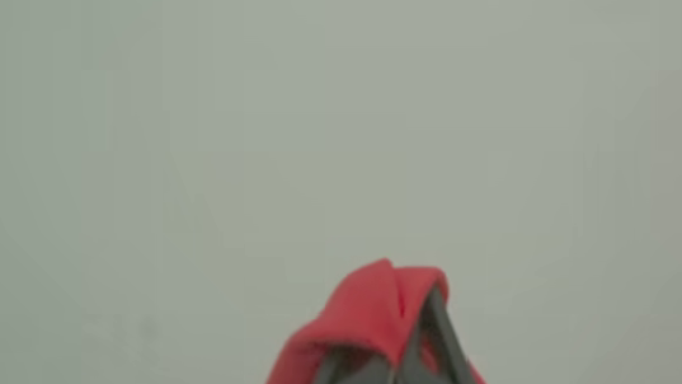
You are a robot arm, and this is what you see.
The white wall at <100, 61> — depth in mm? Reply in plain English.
The range from the camera to the white wall at <100, 61> is 464 millimeters.

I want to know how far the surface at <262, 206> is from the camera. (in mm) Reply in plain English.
The surface at <262, 206> sits 478 millimeters from the camera.

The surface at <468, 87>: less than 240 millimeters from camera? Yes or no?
no

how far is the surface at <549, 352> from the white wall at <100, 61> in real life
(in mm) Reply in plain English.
As the crow flies, the white wall at <100, 61> to the surface at <549, 352> is 407 millimeters.

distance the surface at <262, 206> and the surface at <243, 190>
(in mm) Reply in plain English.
The Euclidean distance from the surface at <262, 206> to the surface at <243, 190> measures 18 millimeters.

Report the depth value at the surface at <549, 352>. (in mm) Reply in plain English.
The surface at <549, 352> sits 493 millimeters from the camera.

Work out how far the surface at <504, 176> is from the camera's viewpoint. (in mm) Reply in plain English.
The surface at <504, 176> has a depth from the camera of 487 millimeters.

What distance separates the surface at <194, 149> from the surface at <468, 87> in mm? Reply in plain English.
The distance of the surface at <194, 149> from the surface at <468, 87> is about 210 millimeters.

